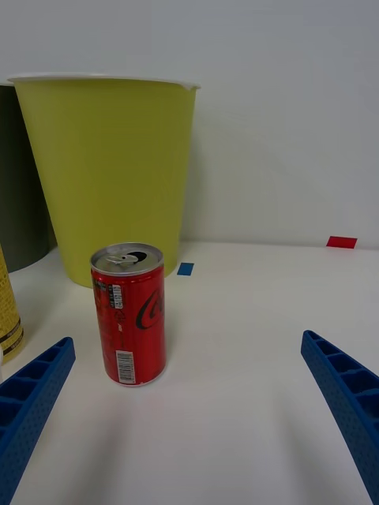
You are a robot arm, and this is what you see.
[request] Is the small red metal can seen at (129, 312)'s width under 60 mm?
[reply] yep
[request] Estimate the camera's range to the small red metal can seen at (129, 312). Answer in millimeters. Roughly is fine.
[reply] 212 mm
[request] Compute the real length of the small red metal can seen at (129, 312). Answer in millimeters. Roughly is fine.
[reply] 110 mm
